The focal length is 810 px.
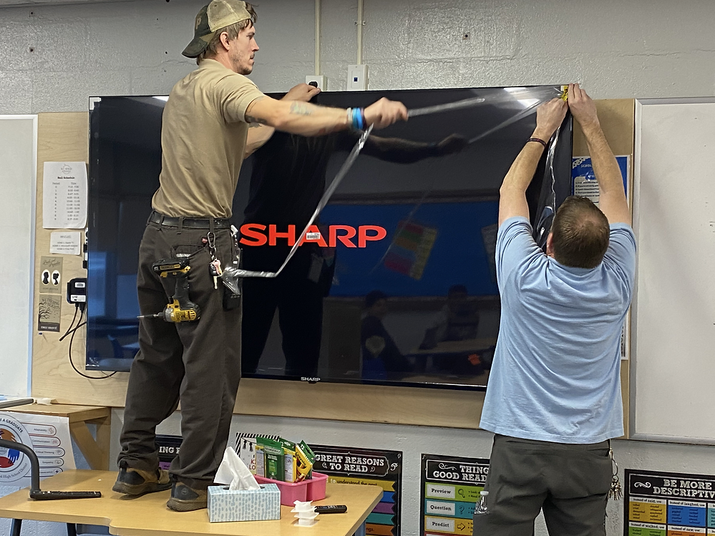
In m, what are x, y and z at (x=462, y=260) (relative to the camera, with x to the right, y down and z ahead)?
(0.36, -0.02, 2.79)

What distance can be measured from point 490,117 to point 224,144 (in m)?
0.95

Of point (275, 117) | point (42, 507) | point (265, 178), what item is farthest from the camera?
point (265, 178)

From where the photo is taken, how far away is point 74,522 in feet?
7.94

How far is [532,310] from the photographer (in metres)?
2.22

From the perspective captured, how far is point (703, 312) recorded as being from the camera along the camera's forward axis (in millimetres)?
2716

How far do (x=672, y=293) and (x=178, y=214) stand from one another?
5.38ft

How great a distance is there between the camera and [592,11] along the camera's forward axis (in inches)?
112

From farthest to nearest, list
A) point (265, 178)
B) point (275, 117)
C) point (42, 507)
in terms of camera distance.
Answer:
point (265, 178) → point (42, 507) → point (275, 117)

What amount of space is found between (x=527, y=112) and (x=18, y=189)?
2.04 meters

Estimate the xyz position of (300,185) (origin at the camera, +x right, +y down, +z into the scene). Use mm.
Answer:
(-205, -295, 2914)

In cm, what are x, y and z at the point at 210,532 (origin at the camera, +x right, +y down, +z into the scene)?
(-40, 72, 223)

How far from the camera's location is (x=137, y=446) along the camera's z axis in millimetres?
2548

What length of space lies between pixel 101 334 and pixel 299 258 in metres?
0.83

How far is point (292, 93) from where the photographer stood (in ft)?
9.35

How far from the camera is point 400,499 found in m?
2.98

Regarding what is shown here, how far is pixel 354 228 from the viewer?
2.88 metres

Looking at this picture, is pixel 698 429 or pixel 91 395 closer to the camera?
pixel 698 429

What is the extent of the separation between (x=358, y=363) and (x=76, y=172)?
1.37 metres

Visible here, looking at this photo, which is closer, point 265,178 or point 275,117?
point 275,117

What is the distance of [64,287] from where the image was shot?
323cm

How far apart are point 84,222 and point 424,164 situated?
1376mm

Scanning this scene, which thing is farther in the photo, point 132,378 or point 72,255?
point 72,255
